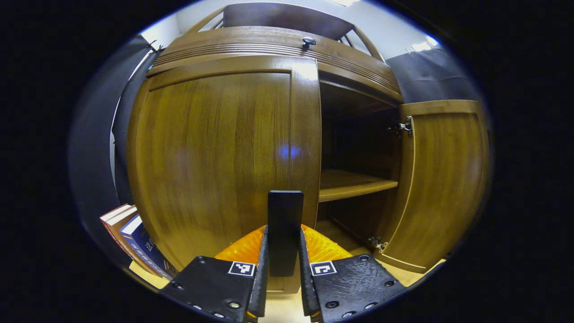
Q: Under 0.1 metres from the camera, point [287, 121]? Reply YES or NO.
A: NO.
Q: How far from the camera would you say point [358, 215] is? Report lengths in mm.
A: 408 millimetres.
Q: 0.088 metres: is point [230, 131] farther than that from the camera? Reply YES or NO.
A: YES.
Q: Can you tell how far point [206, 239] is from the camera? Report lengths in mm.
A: 161 millimetres.
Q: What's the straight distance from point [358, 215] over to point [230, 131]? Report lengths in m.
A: 0.469 metres.
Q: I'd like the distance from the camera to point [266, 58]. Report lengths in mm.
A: 138 millimetres.
